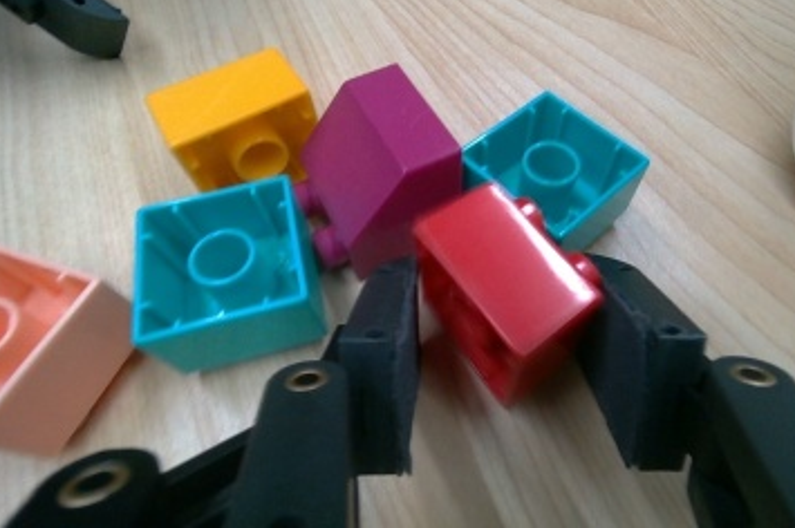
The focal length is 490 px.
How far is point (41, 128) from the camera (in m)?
0.143
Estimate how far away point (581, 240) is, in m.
0.110
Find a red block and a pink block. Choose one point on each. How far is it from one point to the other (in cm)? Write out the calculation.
Red block: pixel (509, 289), depth ≈ 7.5 cm
Pink block: pixel (43, 325), depth ≈ 9.5 cm
Gap across the image ≈ 9.0 cm
Depth gap = 9.5 − 7.5 = 2.0 cm
Straight-line distance = √(gap across the image² + depth gap²) = √(9.0² + 2.0²) = 9.2 cm
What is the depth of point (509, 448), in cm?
9.9
